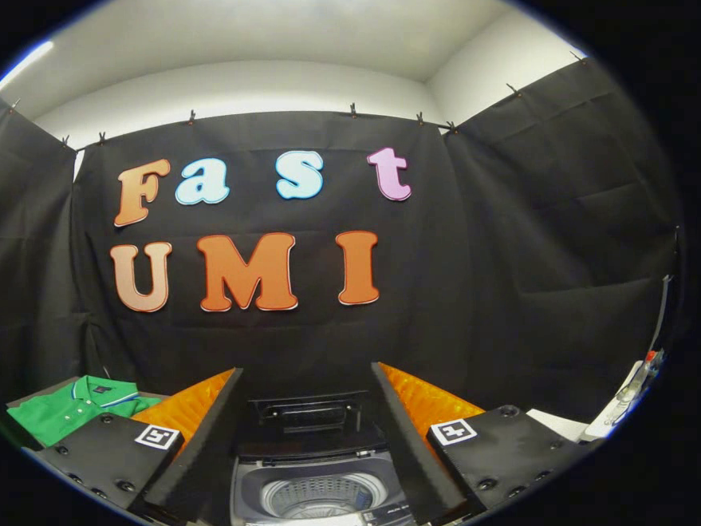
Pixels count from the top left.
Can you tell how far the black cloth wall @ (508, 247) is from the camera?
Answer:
100.3 centimetres
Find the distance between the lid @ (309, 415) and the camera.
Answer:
48.0 centimetres
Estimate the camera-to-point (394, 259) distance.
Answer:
104.2 centimetres
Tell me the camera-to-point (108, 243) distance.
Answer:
79.2 centimetres
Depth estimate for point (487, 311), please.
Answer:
104.9 centimetres
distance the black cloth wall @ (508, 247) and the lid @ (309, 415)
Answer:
104.5 centimetres
